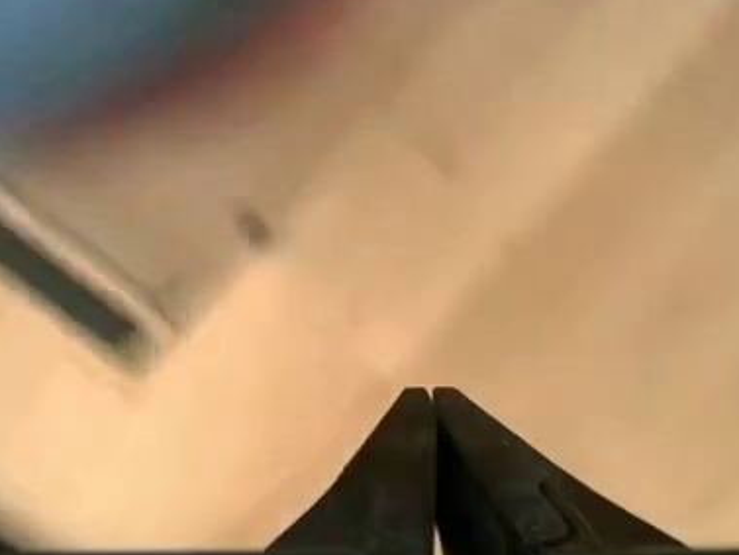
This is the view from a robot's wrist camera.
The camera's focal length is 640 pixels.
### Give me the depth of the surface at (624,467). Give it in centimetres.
34.6

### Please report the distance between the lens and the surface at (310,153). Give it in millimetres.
308

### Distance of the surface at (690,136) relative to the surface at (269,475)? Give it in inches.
11.0

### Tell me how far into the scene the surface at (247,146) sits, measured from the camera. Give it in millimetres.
307

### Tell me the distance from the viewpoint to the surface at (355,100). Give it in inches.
11.9

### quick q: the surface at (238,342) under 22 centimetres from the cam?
no

